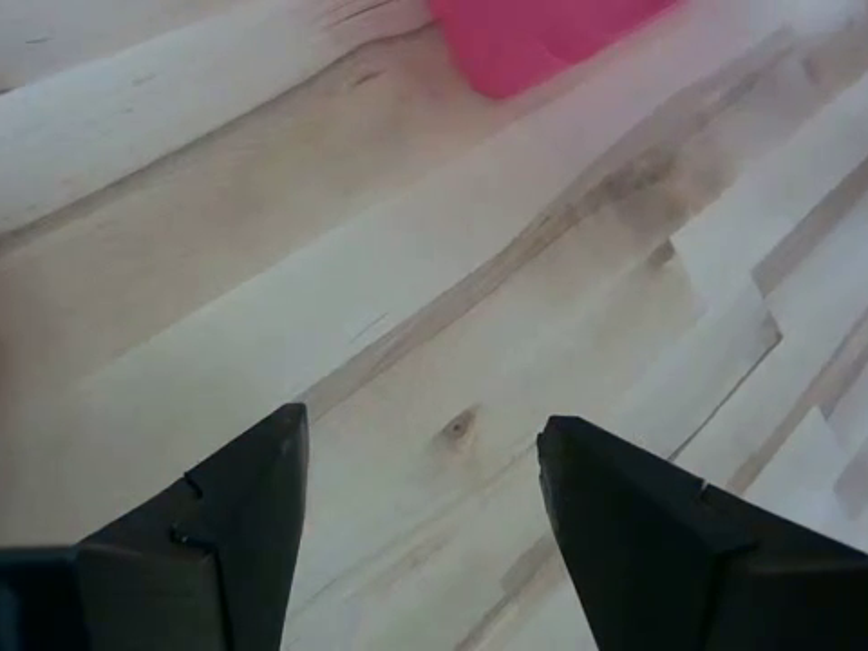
**Robot, how far up or down in your own frame do you need to shift to line up with the pink tray at x=519, y=38? (in cm) Just the number. Count up as positive.**
8

**How much more forward travel do the fingers need to be level with the pink tray at x=519, y=38? (in cm) Just the number.**
15

**How much do the fingers need to go left or right to get in line with the pink tray at x=519, y=38? (in cm) Just the number. Use signs: + is right.**
4

